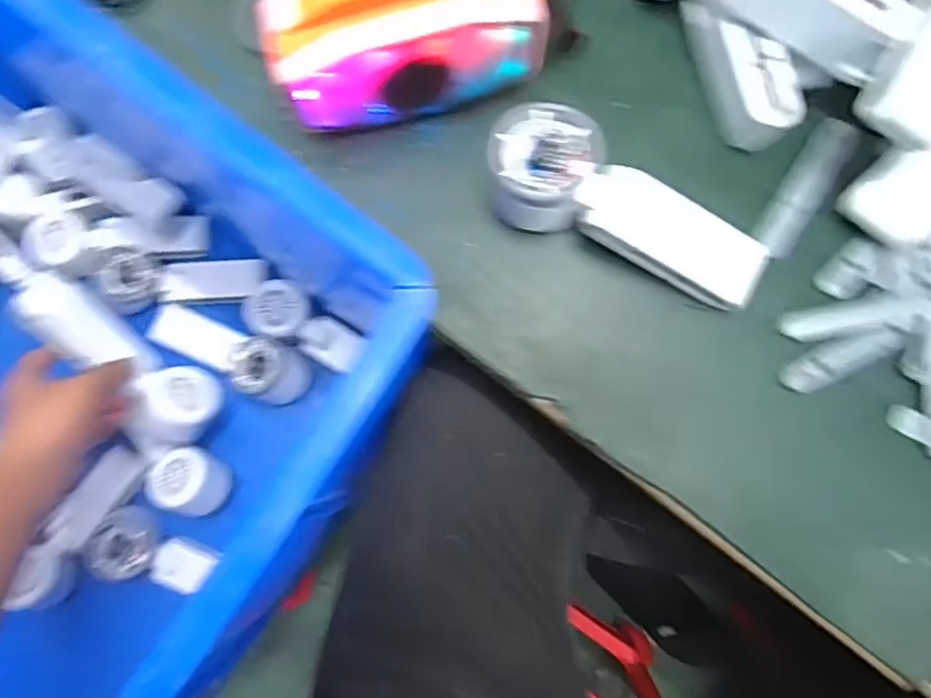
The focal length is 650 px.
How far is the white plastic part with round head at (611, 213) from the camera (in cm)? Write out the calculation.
Opposite edges: (487, 146), (767, 257)
Actual size ≈ 17.6 cm
Size in pixels = √((767 - 487)² + (257 - 146)²) = 301 px
Distance = focal length · actual size / size in pixels = 650 · 17.6 / 301 = 38.0 cm
